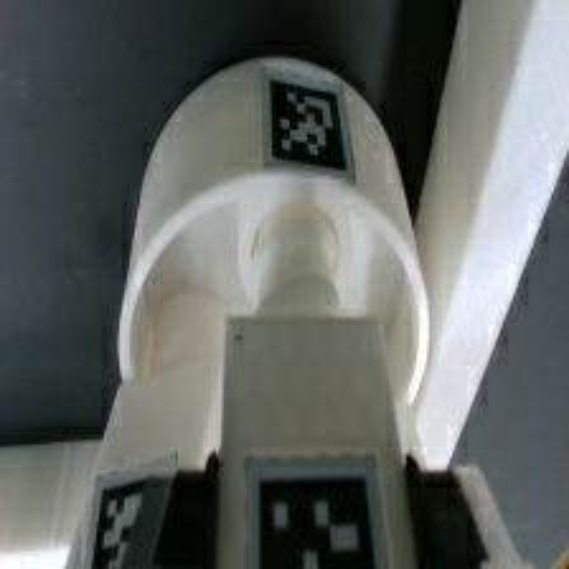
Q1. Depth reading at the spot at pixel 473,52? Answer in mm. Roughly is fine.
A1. 106 mm

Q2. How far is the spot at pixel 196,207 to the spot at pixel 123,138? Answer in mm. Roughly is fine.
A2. 60 mm

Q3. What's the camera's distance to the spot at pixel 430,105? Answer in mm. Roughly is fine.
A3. 132 mm

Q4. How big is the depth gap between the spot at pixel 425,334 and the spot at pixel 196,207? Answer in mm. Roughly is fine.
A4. 38 mm

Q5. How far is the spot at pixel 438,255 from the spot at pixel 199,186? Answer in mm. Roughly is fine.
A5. 80 mm

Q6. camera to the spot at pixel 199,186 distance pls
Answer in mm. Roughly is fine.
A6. 85 mm

